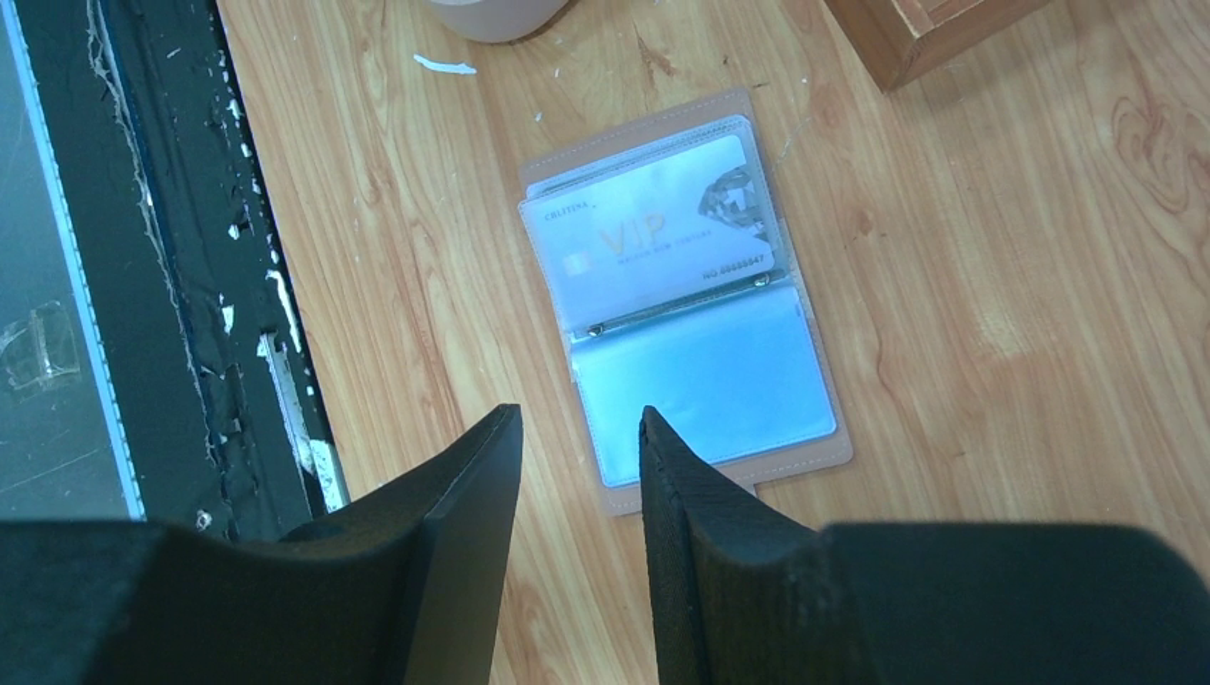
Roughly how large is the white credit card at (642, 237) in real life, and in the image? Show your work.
Actual size ≈ 9.4 cm
Edge pixels: (544, 270), (768, 195)
Size in pixels = √((768 − 544)² + (270 − 195)²) = 236 px
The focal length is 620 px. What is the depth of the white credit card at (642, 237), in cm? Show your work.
Depth = focal length × actual size ÷ size in pixels = 620 × 9.4 ÷ 236 = 24.7 cm
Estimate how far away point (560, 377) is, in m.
0.274
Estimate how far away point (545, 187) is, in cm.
26.1
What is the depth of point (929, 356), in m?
0.239
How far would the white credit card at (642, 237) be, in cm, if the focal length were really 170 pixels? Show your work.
Depth = focal length × actual size ÷ size in pixels = 170 × 9.4 ÷ 236 = 6.8 cm
